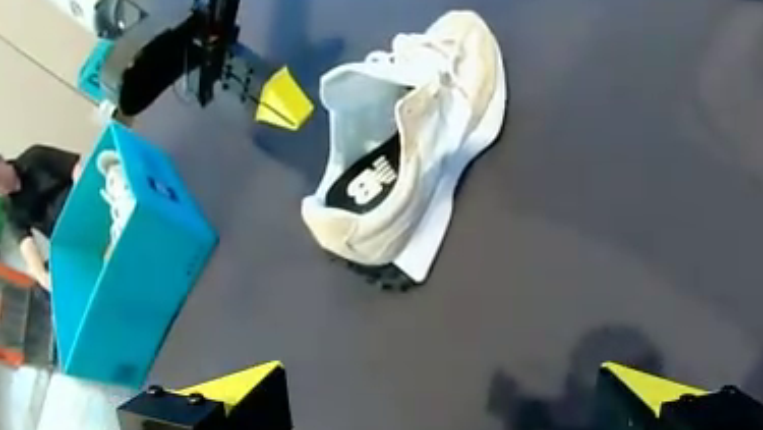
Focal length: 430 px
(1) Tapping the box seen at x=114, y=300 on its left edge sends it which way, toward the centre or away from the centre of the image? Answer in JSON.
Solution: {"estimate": "toward the centre"}
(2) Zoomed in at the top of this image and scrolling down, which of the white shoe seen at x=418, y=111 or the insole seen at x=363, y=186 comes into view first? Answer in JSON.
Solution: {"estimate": "the white shoe"}
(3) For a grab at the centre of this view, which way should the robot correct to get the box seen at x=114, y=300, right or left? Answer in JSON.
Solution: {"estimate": "left"}
